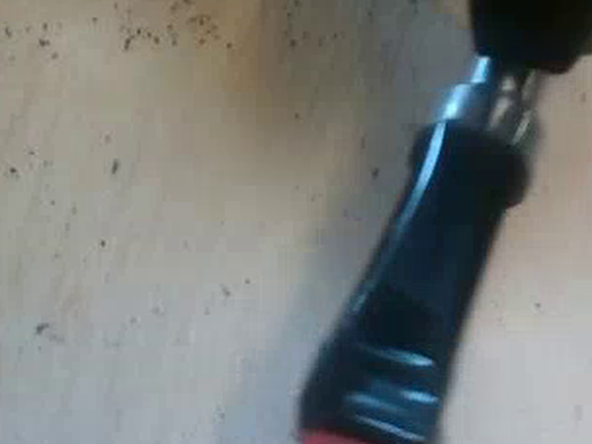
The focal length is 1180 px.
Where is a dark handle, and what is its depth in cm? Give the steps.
Location: (378, 378)
Endpoints: (360, 436), (473, 130)
Apparent span = √((473 − 360)² + (436 − 130)²) = 326 px
Actual span ≈ 6.4 cm
Distance from the camera = focal length × actual span / apparent span = 1180 × 6.4 / 326 = 23.2 cm
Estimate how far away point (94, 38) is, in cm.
36.0
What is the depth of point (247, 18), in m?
0.359
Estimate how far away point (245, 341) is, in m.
0.314
